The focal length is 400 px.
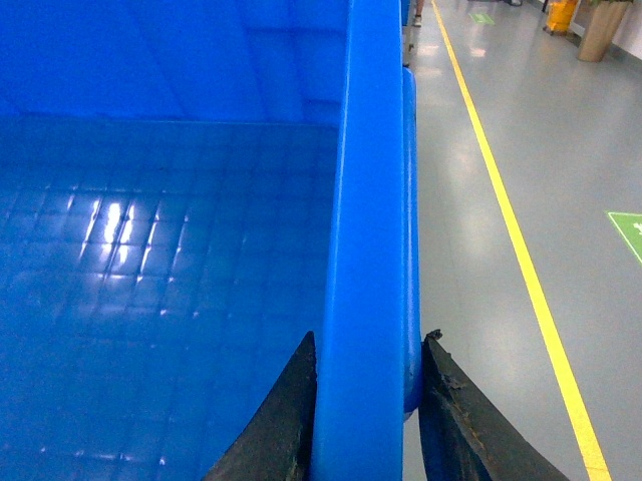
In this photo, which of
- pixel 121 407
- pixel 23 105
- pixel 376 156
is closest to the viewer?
pixel 376 156

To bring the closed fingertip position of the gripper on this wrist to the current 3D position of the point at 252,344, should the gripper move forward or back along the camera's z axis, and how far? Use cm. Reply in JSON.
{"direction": "forward", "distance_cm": 13.0}

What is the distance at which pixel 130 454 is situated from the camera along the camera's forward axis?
0.679 ft

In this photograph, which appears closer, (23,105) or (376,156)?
(376,156)

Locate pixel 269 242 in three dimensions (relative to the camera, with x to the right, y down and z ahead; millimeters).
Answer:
(-38, -4, 260)

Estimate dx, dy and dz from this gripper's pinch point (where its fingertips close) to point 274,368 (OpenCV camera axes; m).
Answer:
(-0.039, 0.044, 0.123)

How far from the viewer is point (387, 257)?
0.264ft

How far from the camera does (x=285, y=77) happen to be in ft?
0.803

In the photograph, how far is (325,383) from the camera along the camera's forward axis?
2.79 inches

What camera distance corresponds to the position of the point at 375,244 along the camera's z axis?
0.082 meters

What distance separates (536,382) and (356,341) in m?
1.366

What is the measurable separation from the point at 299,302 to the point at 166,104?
0.169 metres

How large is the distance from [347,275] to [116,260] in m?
0.230

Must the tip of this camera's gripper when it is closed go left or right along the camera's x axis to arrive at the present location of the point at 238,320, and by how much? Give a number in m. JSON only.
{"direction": "left", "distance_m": 0.062}

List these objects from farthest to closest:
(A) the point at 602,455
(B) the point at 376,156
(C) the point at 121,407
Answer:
(A) the point at 602,455 > (C) the point at 121,407 > (B) the point at 376,156

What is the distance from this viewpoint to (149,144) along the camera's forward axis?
0.293 meters

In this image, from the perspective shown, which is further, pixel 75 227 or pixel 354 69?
pixel 75 227

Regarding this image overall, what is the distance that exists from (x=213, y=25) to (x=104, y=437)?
0.744ft

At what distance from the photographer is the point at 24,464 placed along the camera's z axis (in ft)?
0.680

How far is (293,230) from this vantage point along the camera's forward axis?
26.3 centimetres

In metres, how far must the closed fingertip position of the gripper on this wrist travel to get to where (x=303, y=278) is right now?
0.150

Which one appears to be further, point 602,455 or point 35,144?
point 602,455

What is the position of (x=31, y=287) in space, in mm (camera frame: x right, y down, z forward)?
(-190, 25, 256)

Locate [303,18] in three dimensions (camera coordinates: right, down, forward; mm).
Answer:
(-13, -118, 205)

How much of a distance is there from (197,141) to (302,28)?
0.121 meters

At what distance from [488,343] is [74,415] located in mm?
1282

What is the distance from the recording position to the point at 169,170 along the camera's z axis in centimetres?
28.5
